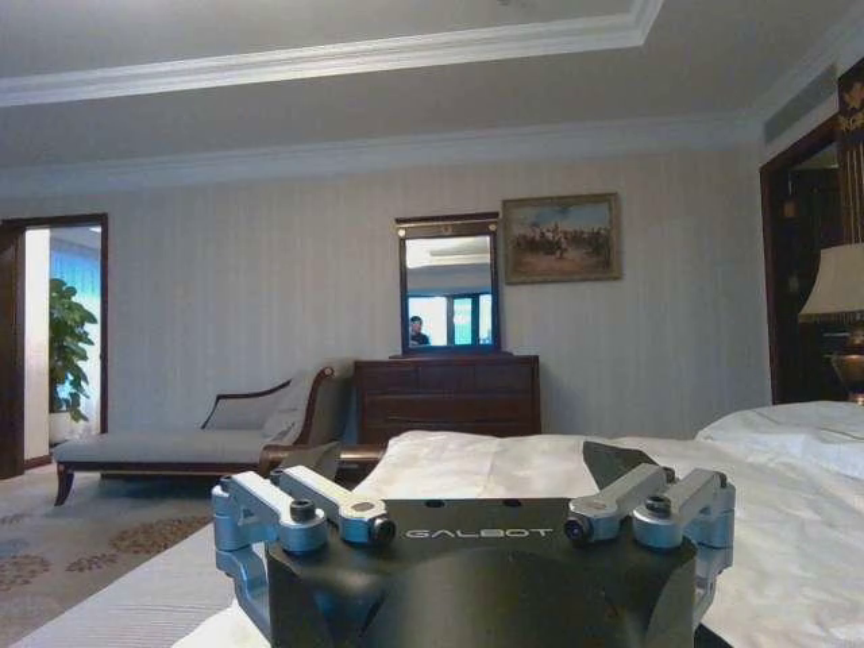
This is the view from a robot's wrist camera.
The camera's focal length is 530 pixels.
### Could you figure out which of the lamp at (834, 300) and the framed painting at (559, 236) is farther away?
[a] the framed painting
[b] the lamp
[a] the framed painting

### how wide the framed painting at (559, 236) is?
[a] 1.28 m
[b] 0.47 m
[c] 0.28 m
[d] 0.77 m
[d] 0.77 m

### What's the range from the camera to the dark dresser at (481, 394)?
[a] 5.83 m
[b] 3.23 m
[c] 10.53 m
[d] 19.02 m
[b] 3.23 m

